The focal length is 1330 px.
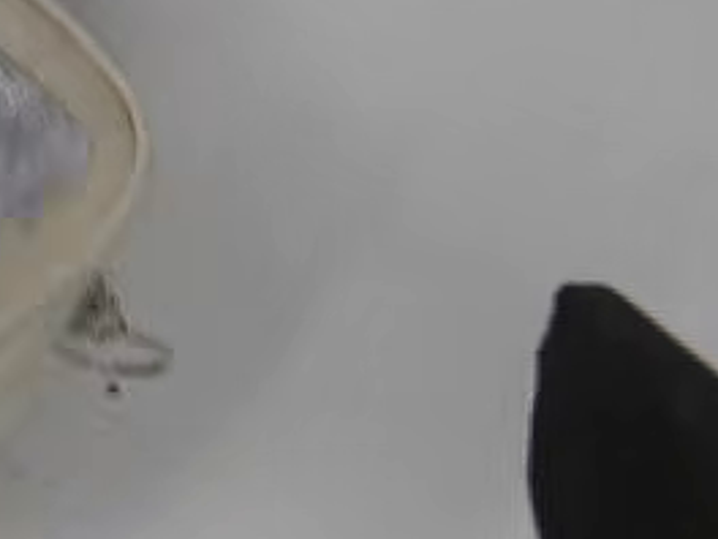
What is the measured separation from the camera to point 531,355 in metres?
0.424

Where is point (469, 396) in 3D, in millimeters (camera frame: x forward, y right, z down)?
(417, 33, 38)

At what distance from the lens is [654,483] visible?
10.0 centimetres

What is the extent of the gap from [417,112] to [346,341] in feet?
0.262

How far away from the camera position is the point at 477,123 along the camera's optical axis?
1.443ft

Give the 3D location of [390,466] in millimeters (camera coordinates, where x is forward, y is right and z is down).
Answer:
(406, 9, 58)

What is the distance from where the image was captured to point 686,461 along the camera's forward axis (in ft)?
0.310

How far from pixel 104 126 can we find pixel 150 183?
136mm

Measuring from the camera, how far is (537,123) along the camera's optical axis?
44.4 cm

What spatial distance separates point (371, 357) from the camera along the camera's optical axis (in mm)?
413

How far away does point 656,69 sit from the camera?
1.503 ft

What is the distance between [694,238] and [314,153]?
0.126m

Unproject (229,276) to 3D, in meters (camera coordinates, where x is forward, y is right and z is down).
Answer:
(0.411, -0.040, 0.002)

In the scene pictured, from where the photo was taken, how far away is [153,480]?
39.1cm

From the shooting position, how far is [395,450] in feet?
1.339

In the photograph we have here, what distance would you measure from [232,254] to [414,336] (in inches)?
2.41

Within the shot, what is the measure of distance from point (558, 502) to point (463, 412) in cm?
29.5

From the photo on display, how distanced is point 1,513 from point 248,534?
0.232ft

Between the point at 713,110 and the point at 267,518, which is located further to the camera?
the point at 713,110
